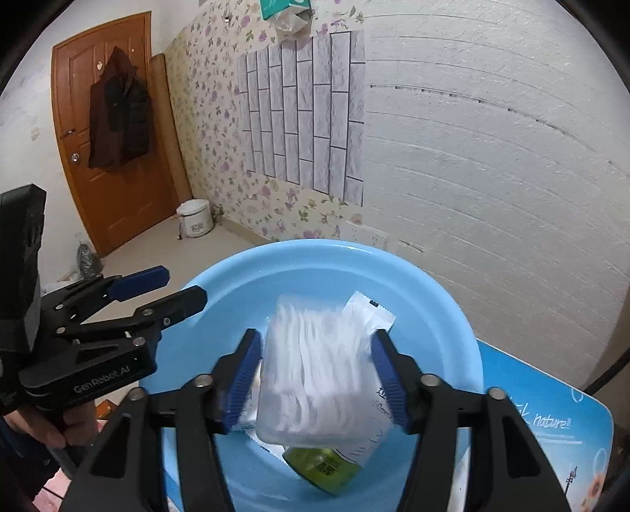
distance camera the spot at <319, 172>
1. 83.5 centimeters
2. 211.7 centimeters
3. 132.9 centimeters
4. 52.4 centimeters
1
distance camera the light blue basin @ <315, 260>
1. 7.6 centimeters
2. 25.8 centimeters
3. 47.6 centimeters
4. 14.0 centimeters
2
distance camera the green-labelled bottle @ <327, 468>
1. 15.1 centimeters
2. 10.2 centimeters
2
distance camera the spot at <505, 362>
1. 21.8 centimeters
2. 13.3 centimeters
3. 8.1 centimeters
1
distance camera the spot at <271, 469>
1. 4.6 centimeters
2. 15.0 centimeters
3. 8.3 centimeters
2
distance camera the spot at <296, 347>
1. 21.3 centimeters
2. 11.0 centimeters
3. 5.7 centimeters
2
